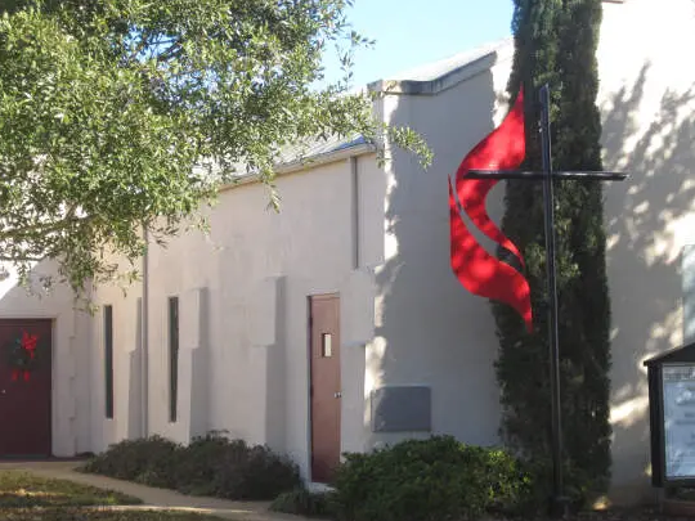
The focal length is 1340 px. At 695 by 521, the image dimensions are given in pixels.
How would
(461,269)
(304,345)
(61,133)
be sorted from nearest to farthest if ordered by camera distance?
(61,133), (461,269), (304,345)

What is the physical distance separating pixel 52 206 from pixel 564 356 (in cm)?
545

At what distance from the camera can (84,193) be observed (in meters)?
10.7

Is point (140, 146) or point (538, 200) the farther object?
point (538, 200)

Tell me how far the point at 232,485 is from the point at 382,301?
3079mm

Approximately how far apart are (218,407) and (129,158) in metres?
8.50

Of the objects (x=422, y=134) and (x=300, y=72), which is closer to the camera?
(x=300, y=72)

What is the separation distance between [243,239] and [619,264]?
17.4 feet

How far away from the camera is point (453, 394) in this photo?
1457 cm

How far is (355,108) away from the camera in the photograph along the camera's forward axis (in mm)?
12384

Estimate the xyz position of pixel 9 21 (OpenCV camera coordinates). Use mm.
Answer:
(-2477, -1757, 9992)

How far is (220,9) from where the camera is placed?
11.3m

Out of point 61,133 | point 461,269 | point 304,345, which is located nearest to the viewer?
point 61,133

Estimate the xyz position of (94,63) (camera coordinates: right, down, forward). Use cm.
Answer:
(-194, -151, 1039)

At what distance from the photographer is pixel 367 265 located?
582 inches

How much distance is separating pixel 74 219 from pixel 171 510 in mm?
3330

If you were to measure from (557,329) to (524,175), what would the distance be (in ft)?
5.44

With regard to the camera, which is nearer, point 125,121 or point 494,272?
point 125,121

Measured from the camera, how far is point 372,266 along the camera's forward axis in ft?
47.9

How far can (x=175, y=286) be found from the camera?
1992 centimetres

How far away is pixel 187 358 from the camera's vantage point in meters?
18.8

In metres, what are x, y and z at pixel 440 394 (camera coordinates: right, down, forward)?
(1.01, 1.45, 14.51)

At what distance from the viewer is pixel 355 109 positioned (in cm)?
1239
